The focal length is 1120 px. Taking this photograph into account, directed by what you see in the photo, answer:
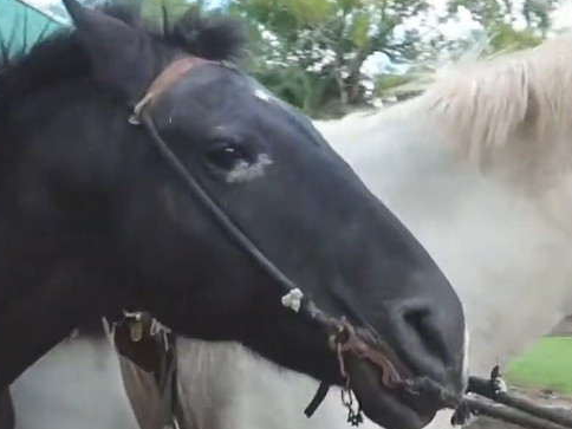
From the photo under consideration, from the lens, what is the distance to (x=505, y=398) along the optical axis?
7.86 ft

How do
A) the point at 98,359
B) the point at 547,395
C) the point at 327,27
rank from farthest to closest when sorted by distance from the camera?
the point at 327,27 → the point at 547,395 → the point at 98,359

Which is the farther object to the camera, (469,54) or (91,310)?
(469,54)

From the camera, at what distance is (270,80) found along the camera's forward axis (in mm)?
12727

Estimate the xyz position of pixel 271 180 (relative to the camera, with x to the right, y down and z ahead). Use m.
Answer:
(-0.02, -0.05, 1.78)

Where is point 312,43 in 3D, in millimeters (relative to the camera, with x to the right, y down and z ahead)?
(344, -2173, 14322)

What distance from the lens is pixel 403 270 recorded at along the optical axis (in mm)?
1756

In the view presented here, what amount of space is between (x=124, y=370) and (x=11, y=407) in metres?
0.37

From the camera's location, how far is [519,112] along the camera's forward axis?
8.38ft

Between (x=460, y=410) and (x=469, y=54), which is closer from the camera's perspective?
(x=460, y=410)

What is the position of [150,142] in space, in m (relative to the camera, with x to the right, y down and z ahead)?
(-0.22, -0.12, 1.82)

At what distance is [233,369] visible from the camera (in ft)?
8.12

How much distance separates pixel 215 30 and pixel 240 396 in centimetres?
87

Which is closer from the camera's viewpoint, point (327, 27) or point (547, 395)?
point (547, 395)

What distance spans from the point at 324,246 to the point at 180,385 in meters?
0.94

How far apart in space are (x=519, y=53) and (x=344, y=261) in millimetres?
1148

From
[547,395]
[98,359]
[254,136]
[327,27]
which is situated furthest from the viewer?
[327,27]

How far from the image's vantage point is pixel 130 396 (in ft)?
8.78

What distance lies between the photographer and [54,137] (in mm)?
1907

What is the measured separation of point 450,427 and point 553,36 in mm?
1005

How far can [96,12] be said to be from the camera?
1.93 metres

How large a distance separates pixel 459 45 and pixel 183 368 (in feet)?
3.89

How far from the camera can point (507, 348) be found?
2.62 m
